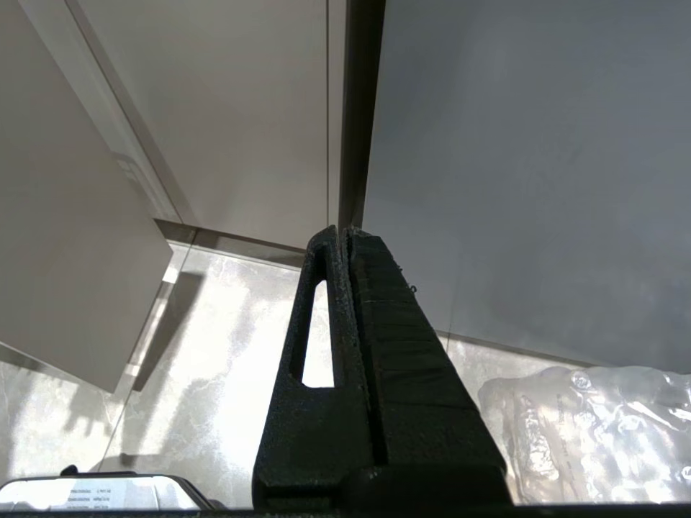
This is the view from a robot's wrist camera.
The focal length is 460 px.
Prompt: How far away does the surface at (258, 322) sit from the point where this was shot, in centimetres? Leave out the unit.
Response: 93.4

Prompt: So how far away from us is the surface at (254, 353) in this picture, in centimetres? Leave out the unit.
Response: 90.9

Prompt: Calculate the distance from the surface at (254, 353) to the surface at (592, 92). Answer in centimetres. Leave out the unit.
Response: 72.5

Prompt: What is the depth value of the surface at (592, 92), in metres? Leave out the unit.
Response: 0.372

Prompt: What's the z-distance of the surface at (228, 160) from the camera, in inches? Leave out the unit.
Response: 28.1

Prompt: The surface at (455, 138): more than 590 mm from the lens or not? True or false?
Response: False.

